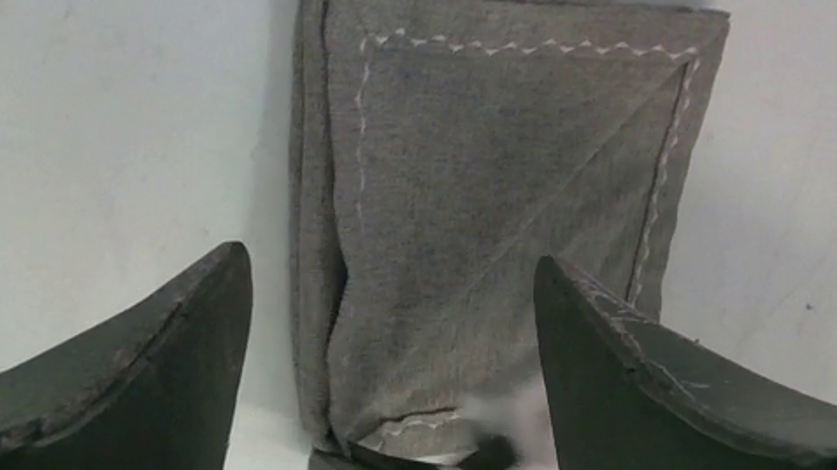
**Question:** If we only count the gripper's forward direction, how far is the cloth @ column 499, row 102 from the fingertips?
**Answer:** About 17.8 centimetres along the axis.

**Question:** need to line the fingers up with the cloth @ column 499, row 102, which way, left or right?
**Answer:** I'd say right.

